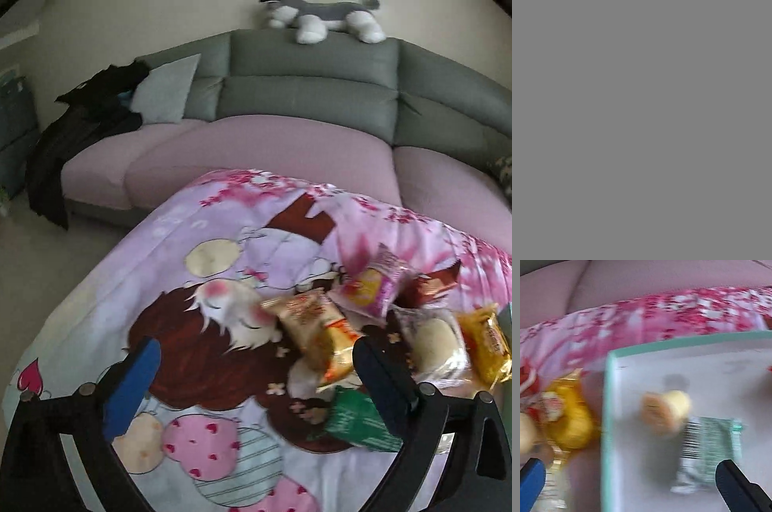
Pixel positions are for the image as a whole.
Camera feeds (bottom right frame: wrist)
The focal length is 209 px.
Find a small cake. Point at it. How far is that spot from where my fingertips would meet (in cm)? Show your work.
Where the fingertips would meet: at (630, 456), depth ≈ 12.9 cm
Small cake: at (664, 410), depth ≈ 17.9 cm
Forward = object depth − fingertip depth = 17.9 − 12.9 = 5.0 cm
Right of the fingertips ≈ 3.0 cm
Down from the fingertips ≈ -2.6 cm
Distance = √(forward² + right² + down²) = √(5.0² + 3.0² + (-2.6)²) = 6.4 cm
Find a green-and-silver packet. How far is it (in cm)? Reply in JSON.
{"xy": [706, 451], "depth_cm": 15.8}
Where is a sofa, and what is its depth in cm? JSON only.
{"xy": [625, 272], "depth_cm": 45.5}
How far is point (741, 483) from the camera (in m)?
0.08
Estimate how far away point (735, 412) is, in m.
0.20
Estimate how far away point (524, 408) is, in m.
0.23
